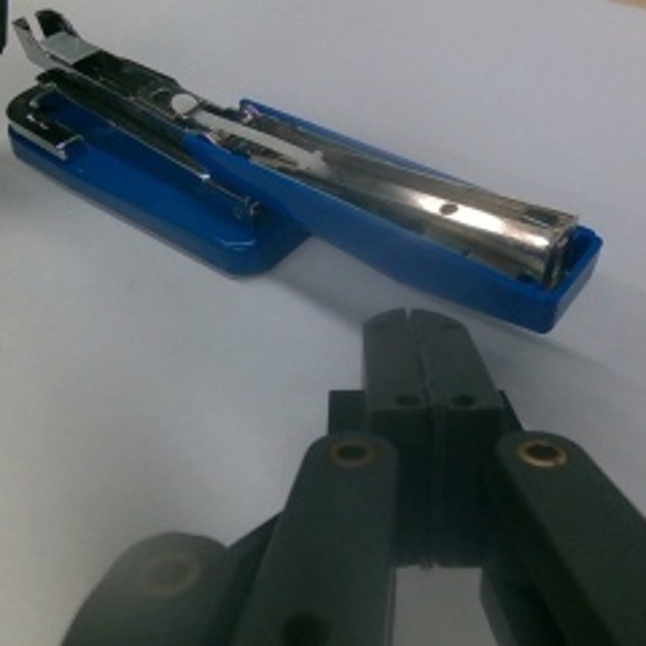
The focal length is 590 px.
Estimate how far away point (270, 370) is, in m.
0.151
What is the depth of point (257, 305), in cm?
16.5
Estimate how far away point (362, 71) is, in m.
0.245
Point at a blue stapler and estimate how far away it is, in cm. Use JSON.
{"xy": [238, 181], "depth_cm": 16.3}
